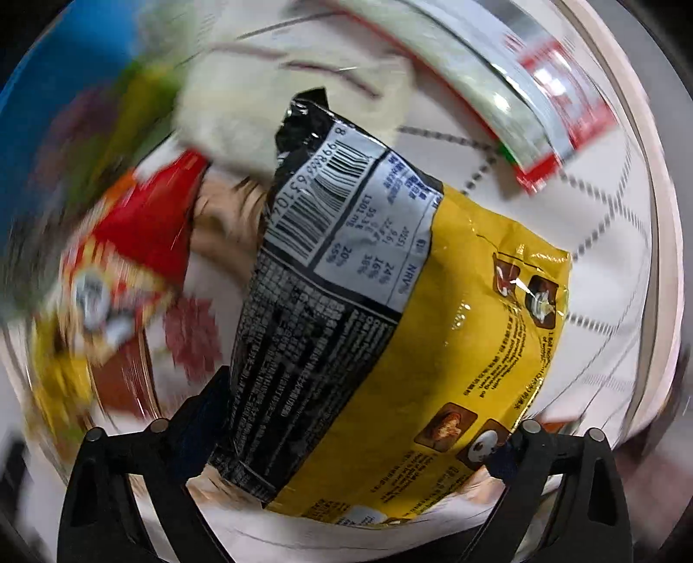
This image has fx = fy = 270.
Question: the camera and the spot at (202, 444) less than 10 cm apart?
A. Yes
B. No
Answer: A

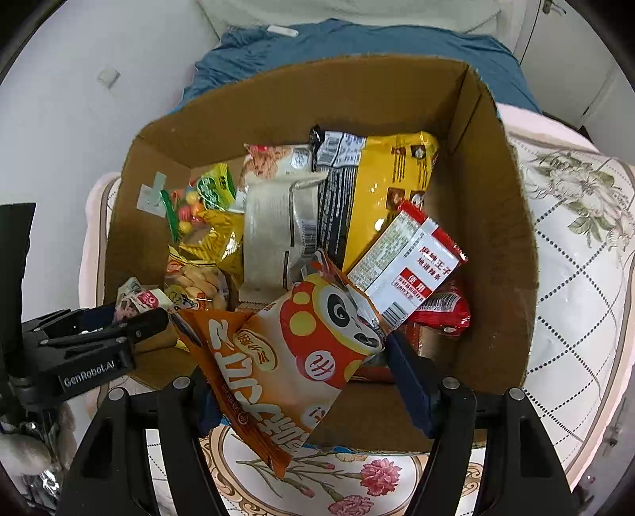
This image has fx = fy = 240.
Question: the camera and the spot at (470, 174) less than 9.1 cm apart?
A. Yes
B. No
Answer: B

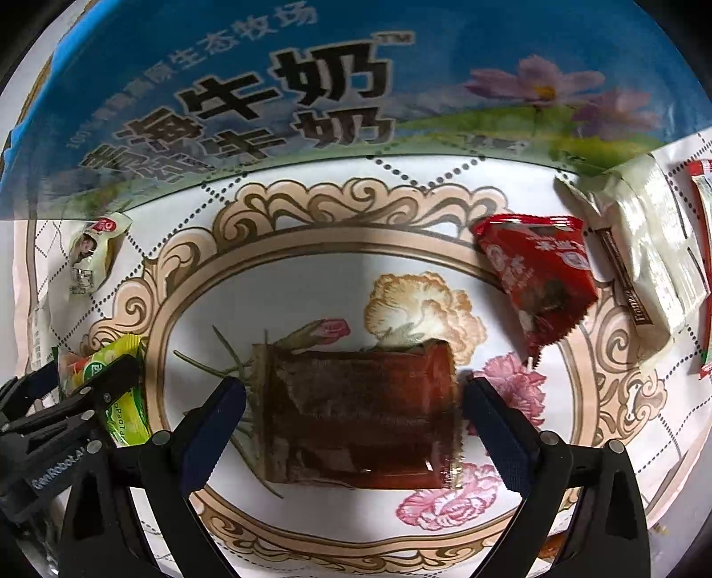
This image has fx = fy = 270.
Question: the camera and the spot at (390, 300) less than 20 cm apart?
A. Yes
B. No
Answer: A

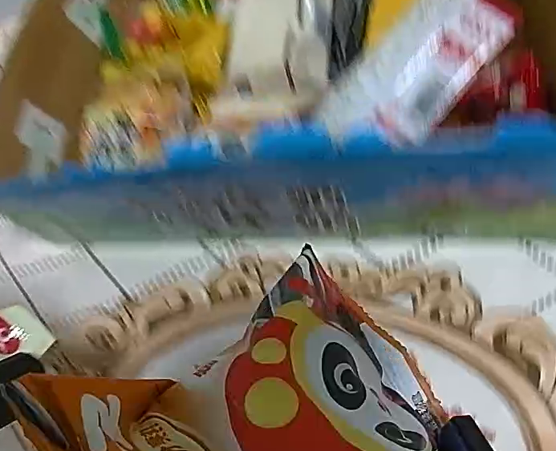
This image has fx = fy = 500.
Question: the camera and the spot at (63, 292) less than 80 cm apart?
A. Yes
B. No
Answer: A

